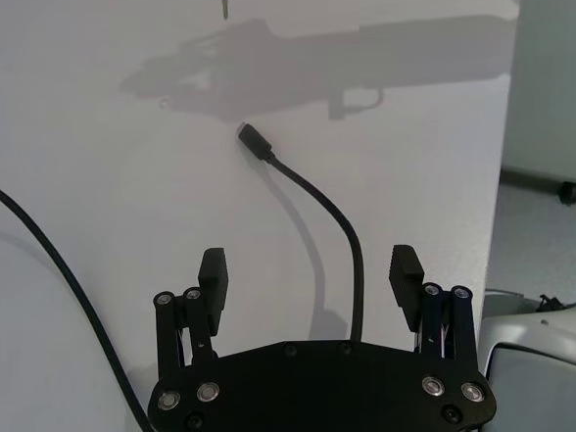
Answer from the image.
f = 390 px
Input: Tell me whether the plug near (250, 136) is closer to the camera than the spot at (565, 375). True or false?
Output: true
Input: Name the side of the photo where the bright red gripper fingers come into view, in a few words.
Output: The bottom, but they're black.
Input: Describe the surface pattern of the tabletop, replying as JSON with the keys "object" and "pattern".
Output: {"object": "tabletop", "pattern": "plain"}
Input: How much distance separates the camera from the spot at (322, 373)? Use mm.
Output: 106 millimeters
Input: Estimate the true distance between the spot at (565, 375) and the spot at (335, 104). Use mm.
Output: 557 millimeters
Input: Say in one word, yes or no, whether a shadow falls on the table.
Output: Yes
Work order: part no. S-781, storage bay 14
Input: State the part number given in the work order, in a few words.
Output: S-781
